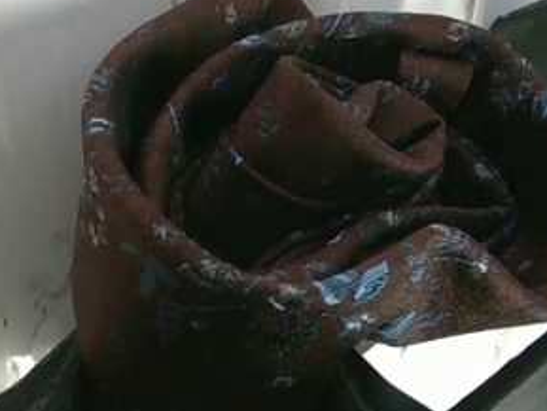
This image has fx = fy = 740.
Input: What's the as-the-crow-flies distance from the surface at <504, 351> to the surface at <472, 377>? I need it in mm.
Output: I'd say 22 mm.
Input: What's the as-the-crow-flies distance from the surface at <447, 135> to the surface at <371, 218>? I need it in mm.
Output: I'd say 32 mm.
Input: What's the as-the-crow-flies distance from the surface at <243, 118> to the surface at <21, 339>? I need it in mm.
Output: I'd say 66 mm.
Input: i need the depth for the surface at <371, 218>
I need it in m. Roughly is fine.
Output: 0.10 m.
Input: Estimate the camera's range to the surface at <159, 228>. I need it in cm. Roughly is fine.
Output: It's roughly 8 cm from the lens.
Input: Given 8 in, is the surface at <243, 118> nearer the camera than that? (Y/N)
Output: Y.
